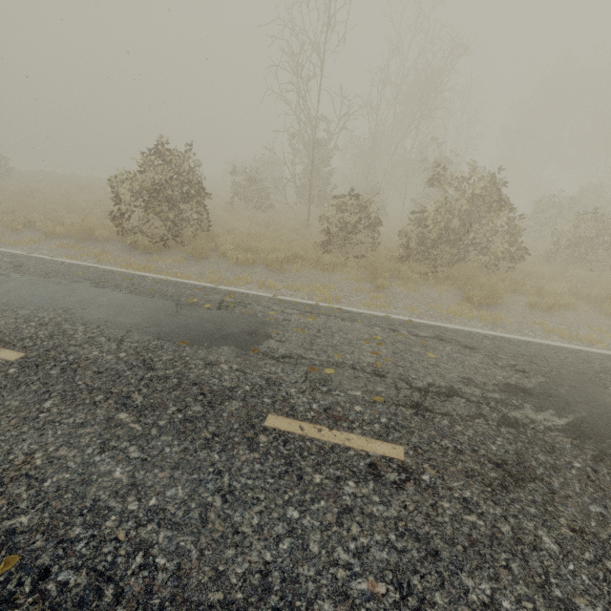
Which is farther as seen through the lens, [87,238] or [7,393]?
[87,238]

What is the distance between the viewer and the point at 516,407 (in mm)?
3955

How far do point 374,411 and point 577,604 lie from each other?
204cm

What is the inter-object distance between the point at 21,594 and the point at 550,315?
32.1ft

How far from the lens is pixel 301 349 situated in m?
4.80

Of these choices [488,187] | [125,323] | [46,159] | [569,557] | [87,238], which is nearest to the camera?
[569,557]

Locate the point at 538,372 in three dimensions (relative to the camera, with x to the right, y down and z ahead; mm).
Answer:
(3656, 1054, 4785)

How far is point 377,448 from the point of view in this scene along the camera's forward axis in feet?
10.4

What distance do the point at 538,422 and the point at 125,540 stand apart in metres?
4.45

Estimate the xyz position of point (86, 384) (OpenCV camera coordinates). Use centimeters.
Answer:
(-266, 96, 371)

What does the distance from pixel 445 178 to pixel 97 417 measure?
10.6 m

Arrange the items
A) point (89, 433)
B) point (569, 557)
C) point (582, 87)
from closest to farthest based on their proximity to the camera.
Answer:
point (569, 557)
point (89, 433)
point (582, 87)

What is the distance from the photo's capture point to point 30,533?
228 centimetres

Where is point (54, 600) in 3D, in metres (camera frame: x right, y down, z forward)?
(-1.61, 1.90, 1.96)

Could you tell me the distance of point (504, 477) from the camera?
2980mm

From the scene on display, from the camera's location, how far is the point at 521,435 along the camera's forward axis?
3506 millimetres

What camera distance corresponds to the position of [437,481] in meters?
2.89

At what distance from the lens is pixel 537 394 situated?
424 cm

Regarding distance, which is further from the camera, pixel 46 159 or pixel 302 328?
pixel 46 159

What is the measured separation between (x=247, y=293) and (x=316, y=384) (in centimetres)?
347

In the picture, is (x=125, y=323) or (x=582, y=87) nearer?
(x=125, y=323)

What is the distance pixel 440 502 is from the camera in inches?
107
